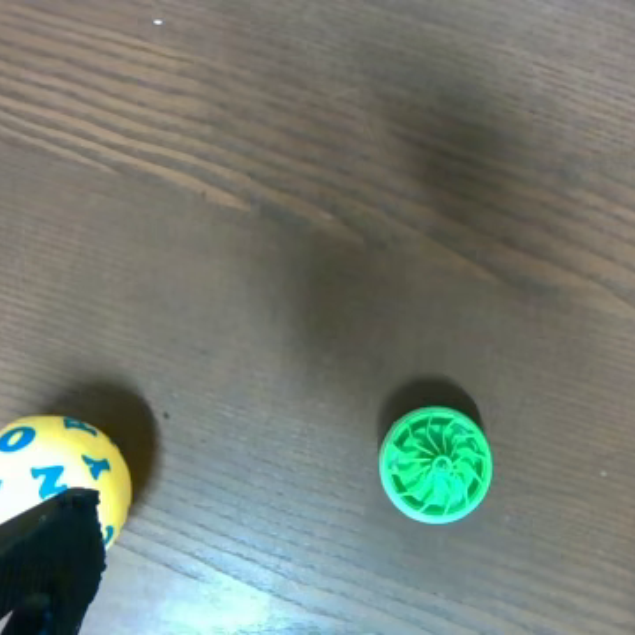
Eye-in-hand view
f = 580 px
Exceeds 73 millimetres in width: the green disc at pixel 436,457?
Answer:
No.
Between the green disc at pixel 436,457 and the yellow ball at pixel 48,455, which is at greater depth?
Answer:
The green disc.
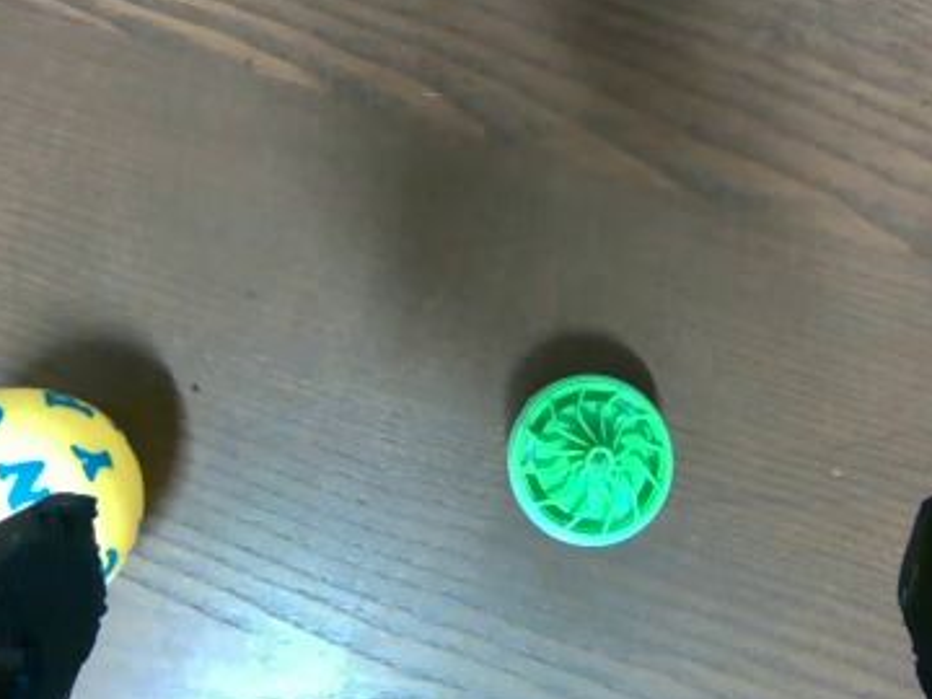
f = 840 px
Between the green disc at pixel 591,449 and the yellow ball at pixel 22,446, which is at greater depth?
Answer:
The green disc.
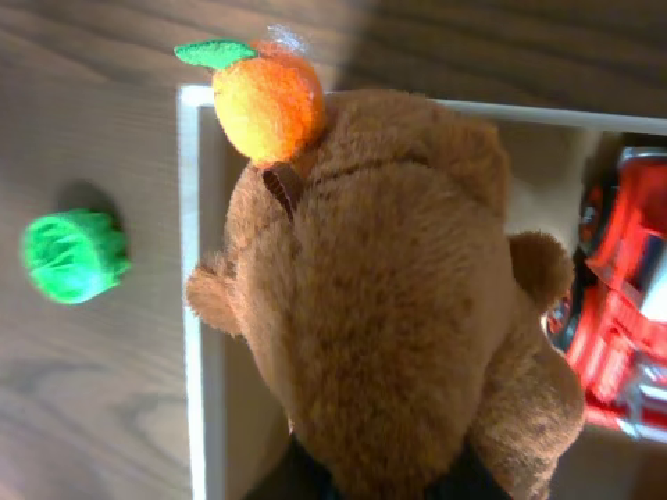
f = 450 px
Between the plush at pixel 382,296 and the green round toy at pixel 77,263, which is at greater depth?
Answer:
The green round toy.
